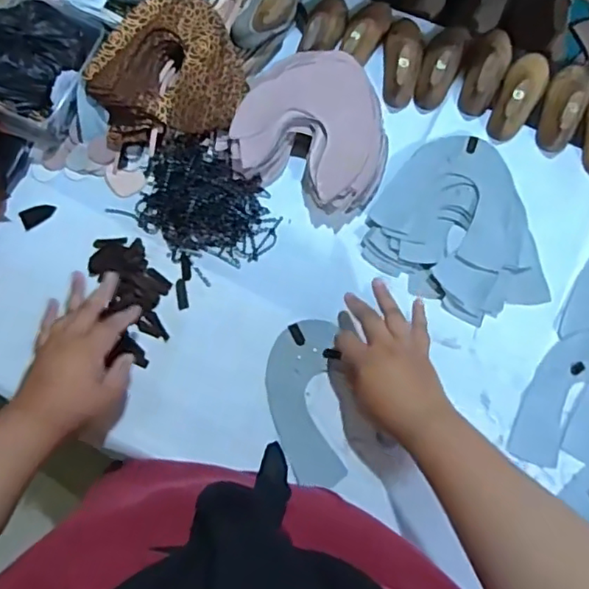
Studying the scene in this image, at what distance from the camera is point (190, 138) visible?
71.3 cm

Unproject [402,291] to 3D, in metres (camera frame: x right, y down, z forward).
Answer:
(0.125, -0.008, 0.689)

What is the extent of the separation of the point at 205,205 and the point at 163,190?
5.8 cm

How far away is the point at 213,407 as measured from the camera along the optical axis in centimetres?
64.0

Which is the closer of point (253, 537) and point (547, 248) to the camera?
point (253, 537)

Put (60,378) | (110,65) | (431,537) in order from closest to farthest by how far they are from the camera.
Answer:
(60,378) < (431,537) < (110,65)

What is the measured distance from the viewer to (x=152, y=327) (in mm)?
666

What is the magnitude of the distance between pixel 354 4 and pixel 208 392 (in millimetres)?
570

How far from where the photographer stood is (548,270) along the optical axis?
2.299ft

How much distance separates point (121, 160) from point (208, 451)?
0.37 metres

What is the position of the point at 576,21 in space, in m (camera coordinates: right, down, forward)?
(0.482, -0.471, 0.961)

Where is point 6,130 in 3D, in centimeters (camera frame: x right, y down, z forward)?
(-37.2, -21.3, 70.4)

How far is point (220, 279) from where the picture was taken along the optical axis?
0.69 m

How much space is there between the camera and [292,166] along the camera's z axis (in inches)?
28.59

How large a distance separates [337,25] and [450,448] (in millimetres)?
559

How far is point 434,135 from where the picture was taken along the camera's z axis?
28.93 inches

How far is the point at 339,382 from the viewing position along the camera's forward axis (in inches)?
26.09

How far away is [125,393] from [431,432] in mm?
319

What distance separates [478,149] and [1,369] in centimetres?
65.0

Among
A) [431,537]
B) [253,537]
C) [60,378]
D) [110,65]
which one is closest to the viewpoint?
[253,537]

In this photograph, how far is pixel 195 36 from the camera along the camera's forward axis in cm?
67.4

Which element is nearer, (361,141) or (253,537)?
(253,537)
